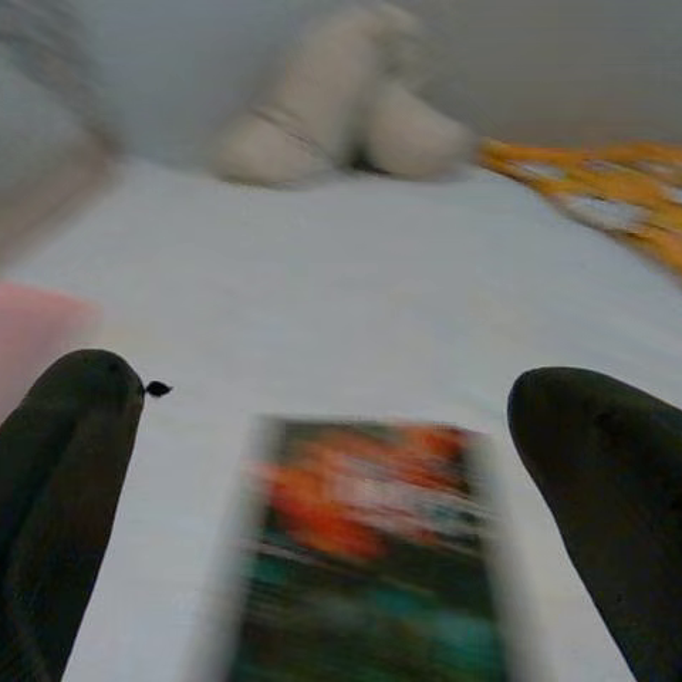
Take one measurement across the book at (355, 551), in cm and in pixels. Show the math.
Actual size: about 13.2 cm
Opposite edges: (247, 551), (485, 551)
Size in the image = 485 - 247 = 238 px
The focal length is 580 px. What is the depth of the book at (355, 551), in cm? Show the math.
Depth = focal length * actual size / size in the image = 580 * 13.2 / 238 = 32.2 cm
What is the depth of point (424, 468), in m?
0.38
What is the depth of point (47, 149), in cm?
96.5
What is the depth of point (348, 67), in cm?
101.8
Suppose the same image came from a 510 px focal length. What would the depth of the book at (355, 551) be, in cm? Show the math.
Depth = focal length * actual size / size in the image = 510 * 13.2 / 238 = 28.3 cm
